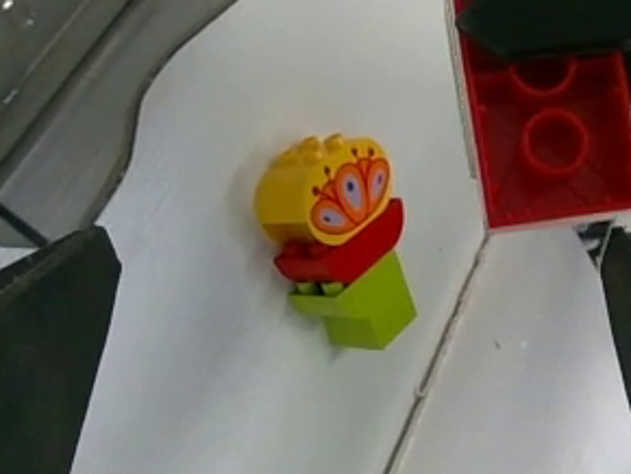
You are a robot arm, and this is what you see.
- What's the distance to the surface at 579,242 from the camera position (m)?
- The surface at 579,242 sits about 0.607 metres away.
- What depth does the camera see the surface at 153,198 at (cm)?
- It's about 35.2 centimetres away.
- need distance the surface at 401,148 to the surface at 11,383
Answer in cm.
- Looks like 36.8 centimetres.
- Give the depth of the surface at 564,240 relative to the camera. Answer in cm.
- Maybe 59.1 centimetres.
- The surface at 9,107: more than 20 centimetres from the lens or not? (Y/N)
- Y
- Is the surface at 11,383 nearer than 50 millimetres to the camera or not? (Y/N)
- N
